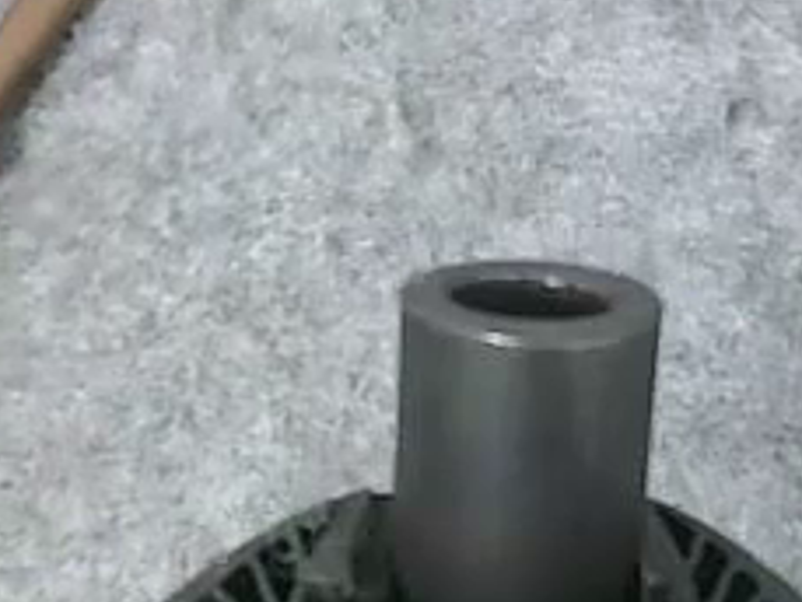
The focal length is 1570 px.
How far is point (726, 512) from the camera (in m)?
0.245
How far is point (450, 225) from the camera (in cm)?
26.9
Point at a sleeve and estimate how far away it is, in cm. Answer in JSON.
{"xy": [523, 512], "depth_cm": 11.7}
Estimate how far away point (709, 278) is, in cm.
25.9
